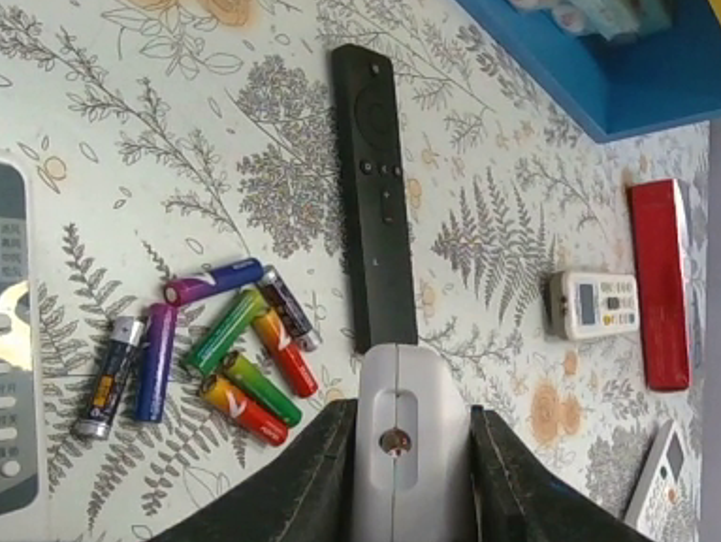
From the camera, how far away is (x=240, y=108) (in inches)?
12.73

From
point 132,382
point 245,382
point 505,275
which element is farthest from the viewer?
point 505,275

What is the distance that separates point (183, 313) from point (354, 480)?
183mm

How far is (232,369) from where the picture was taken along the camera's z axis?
0.959 ft

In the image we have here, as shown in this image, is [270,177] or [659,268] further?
[659,268]

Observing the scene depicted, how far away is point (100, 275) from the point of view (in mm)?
265

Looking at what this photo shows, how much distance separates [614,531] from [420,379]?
0.050m

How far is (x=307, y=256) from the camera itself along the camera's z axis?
342 millimetres

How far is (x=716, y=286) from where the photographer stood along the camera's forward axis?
868 millimetres

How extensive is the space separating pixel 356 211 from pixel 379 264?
2.7 cm

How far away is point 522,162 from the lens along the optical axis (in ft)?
1.673

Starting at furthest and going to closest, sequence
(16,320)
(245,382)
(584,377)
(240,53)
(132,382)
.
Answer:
(584,377) → (240,53) → (245,382) → (132,382) → (16,320)

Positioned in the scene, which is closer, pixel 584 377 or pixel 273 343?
pixel 273 343

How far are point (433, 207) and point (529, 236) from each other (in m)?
0.114

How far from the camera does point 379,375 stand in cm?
12.7

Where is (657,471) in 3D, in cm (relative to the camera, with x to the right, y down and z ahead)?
(25.6, 17.2, 60.3)

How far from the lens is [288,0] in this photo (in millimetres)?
353

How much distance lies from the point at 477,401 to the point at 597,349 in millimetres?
187

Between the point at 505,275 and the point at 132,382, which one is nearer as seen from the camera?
the point at 132,382

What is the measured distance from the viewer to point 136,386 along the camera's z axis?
0.873ft

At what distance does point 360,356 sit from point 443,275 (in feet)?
0.289

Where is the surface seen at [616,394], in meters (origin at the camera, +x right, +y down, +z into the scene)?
(0.215, 0.103, 0.599)

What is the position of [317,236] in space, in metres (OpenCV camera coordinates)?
(-0.019, -0.016, 0.349)
